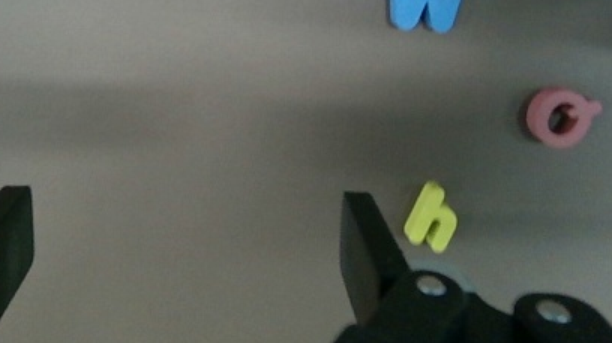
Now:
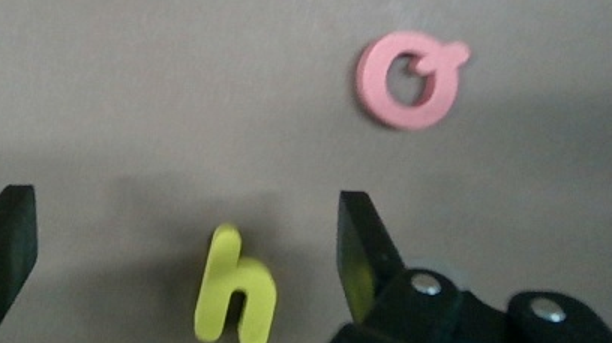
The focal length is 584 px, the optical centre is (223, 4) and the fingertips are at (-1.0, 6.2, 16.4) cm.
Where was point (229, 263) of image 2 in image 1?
[433, 204]
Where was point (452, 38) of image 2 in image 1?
[594, 98]
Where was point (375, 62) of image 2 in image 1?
[547, 107]
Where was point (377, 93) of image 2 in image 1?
[541, 123]
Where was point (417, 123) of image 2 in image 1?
[559, 145]
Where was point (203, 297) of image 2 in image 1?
[410, 220]
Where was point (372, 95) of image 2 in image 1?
[537, 123]
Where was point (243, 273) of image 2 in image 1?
[441, 211]
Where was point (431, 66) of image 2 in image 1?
[577, 113]
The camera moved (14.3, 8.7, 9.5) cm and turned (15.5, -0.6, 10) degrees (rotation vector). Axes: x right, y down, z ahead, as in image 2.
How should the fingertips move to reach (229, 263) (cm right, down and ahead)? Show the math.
In image 1: (433, 204)
Lens distortion: small
With the camera's turn undone = (433, 204) rotated by (-15.5, 0.6, -10) degrees = (520, 355)
Shift in x = 520 - 229 = 291 px
Pixels from centre = 520 - 223 = 297 px
Depth = (focal length · move right - pixels from centre · move ahead) / shift = (584 · 14.3 - 297 · 9.5) / 291 = (8351.2 - 2821.5) / 291 = 5529.7 / 291 = 19.0 cm
Right of the camera = (x - centre x) · depth / focal length = (229 - 223) · 19.0 / 584 = 0.2 cm
Down from the camera = (y - centre y) · depth / focal length = (263 - 4) · 19.0 / 584 = 8.4 cm
Offset = (right, down, depth) - fingertips = (0.2, 8.4, 19.0) - (-1.0, 6.2, 16.4) = (1.2, 2.2, 2.6) cm
Would the fingertips close on that exact spot? no
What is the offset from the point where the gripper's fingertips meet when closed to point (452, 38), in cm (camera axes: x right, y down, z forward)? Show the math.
In image 1: (594, 98)
Lens distortion: small
With the camera's turn undone = (594, 98) rotated by (-15.5, 0.6, -10) degrees = (655, 197)
Shift in x = 655 - 452 = 203 px
Pixels from centre = 655 - 223 = 432 px
Depth = (focal length · move right - pixels from centre · move ahead) / shift = (584 · 14.3 - 432 · 9.5) / 203 = (8351.2 - 4104) / 203 = 4247.2 / 203 = 20.9 cm
Right of the camera = (x - centre x) · depth / focal length = (452 - 223) · 20.9 / 584 = 8.2 cm
Down from the camera = (y - centre y) · depth / focal length = (38 - 4) · 20.9 / 584 = 1.2 cm
Offset = (right, down, depth) - fingertips = (8.2, 1.2, 20.9) - (-1.0, 6.2, 16.4) = (9.2, -5.0, 4.5) cm
Would the fingertips close on that exact spot? no
